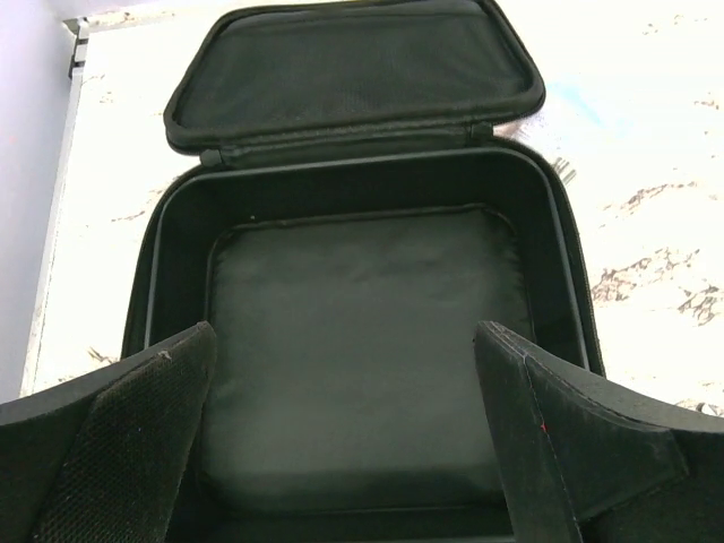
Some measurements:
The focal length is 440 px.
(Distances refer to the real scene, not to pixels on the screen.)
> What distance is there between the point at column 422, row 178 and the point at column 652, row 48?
26.2 cm
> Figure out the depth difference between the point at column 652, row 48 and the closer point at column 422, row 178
8.2 cm
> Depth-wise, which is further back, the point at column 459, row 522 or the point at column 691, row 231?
the point at column 691, row 231
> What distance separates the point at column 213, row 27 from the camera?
39.0 cm
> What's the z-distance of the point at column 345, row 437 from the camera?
29.8 cm
